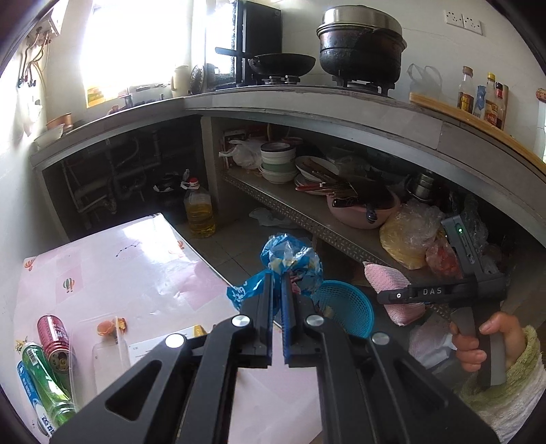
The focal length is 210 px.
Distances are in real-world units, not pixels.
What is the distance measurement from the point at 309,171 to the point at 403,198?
38.4 centimetres

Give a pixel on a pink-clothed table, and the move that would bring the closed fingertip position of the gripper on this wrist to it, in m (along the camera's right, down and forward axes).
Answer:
[119,266], offset (-0.324, 0.044, 0.220)

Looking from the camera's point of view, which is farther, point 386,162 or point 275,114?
point 386,162

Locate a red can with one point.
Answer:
[54, 338]

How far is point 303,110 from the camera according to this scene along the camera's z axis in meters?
0.432

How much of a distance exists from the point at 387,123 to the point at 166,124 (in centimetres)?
132.2

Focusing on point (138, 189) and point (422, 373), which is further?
point (138, 189)

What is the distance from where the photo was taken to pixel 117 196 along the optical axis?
1.169m

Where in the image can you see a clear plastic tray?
(109, 351)

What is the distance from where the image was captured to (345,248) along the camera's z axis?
2.043 ft

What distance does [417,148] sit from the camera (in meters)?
0.286

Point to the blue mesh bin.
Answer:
(351, 307)

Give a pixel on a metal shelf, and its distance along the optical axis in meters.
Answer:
[307, 215], 0.709 meters

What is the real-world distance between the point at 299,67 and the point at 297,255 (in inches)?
33.12

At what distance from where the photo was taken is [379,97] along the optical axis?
292mm

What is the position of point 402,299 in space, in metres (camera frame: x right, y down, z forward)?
(0.149, 0.079, 0.196)

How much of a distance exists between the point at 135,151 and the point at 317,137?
45.31 inches

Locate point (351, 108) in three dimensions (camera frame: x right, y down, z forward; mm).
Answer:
(156, -240, 342)

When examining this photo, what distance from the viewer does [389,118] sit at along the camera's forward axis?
0.295m

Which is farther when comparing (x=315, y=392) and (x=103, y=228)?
(x=103, y=228)

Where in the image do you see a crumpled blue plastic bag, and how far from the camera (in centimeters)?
(290,256), 13.9 centimeters

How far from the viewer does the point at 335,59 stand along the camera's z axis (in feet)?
1.401

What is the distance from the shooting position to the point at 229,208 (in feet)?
3.951
